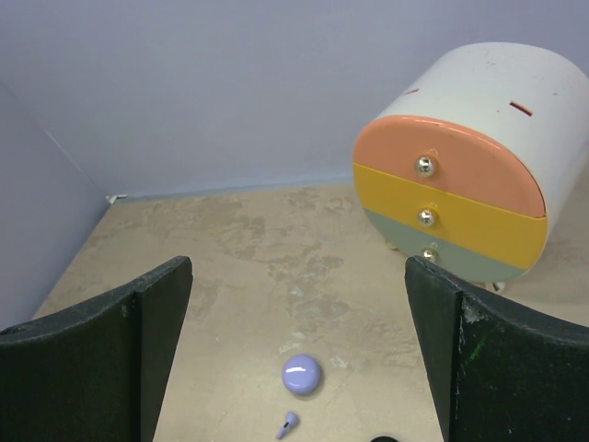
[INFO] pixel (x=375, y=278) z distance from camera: 53.9 cm
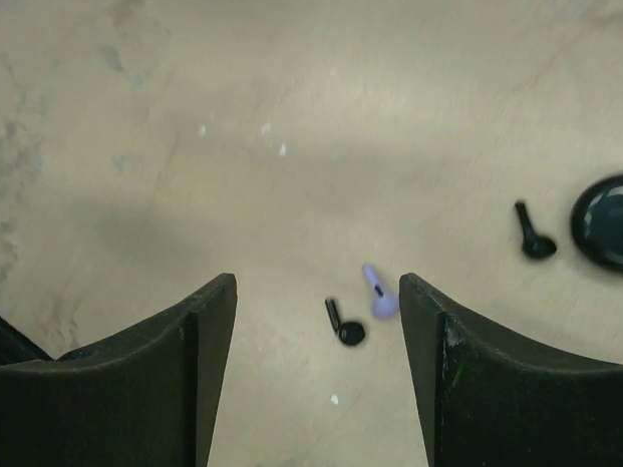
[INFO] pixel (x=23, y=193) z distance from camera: 37.4 cm
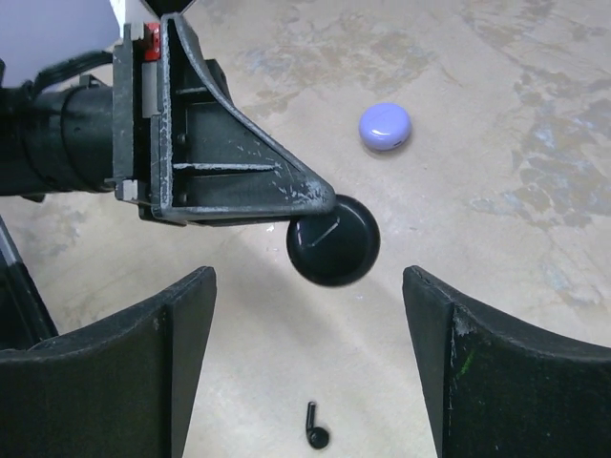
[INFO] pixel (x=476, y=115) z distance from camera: 36.0 cm
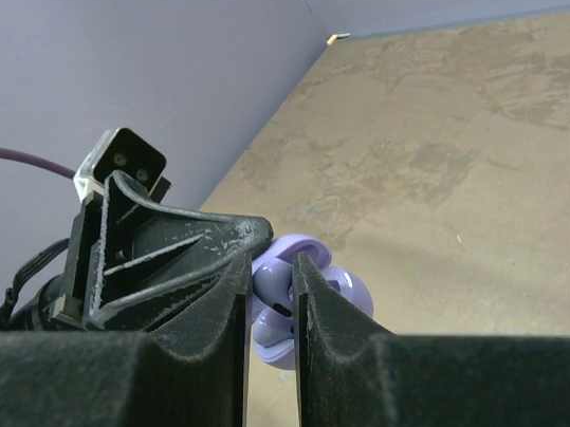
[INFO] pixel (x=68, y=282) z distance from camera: 18.9 cm
